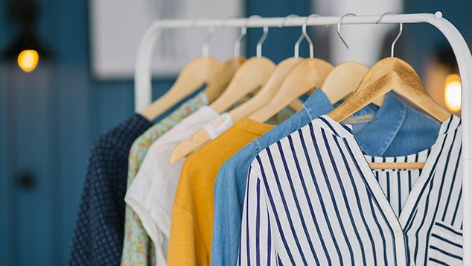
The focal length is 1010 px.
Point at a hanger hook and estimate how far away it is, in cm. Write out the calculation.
Position in the image: (342, 37)
Edge pixels: (342, 16), (348, 60)
Span in the image = sqrt((348 - 342)^2 + (60 - 16)^2) = 44 px
Actual span: about 14.0 cm
Depth = focal length * actual span / span in the image = 1010 * 14.0 / 44 = 321.4 cm
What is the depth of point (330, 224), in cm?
297.7
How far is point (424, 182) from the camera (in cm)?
299.5
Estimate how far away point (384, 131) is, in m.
3.22
